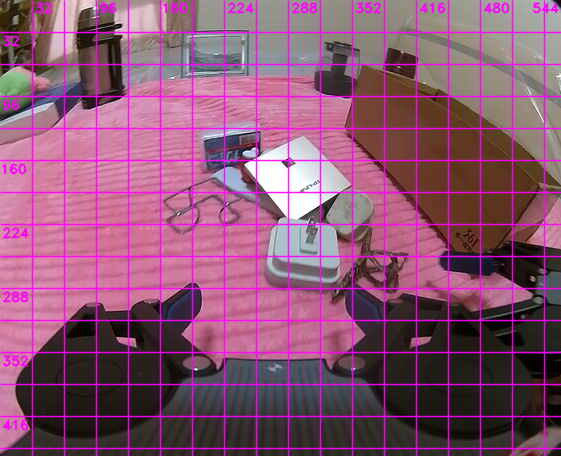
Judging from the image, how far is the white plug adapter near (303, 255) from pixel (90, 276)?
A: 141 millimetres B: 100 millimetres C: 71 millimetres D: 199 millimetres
D: 199 millimetres
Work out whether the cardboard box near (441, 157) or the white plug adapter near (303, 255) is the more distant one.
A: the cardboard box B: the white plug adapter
A: the cardboard box
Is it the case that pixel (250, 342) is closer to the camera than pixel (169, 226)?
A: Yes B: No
A: Yes
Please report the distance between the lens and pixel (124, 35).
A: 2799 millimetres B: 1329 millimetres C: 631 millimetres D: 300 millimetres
B: 1329 millimetres
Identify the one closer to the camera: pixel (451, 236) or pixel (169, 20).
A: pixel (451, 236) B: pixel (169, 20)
A: pixel (451, 236)
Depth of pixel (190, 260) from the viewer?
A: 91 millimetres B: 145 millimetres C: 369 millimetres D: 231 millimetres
D: 231 millimetres
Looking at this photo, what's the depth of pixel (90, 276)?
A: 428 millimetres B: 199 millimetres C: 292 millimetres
B: 199 millimetres
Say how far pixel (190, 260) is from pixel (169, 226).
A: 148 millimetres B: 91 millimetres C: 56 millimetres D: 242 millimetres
C: 56 millimetres
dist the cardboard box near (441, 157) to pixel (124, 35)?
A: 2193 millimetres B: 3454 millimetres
A: 2193 millimetres
